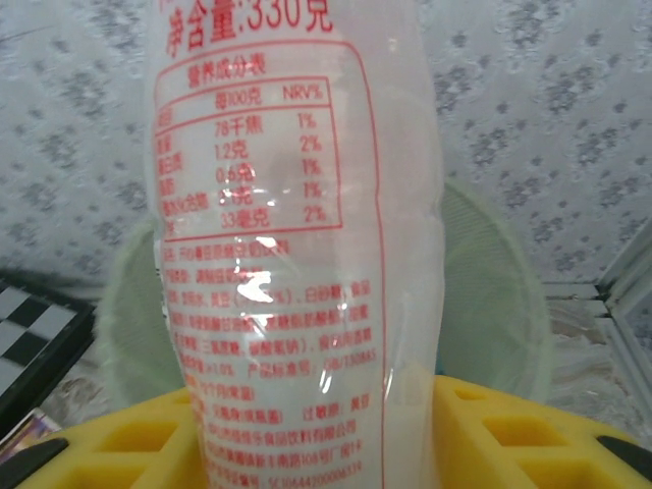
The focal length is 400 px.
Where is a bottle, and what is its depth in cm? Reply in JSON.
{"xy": [296, 256], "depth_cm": 6.0}
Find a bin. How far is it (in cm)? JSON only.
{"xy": [489, 295], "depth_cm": 27.5}
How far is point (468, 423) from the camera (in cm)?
6.8
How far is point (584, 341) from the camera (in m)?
0.523
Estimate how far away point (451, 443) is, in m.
0.074
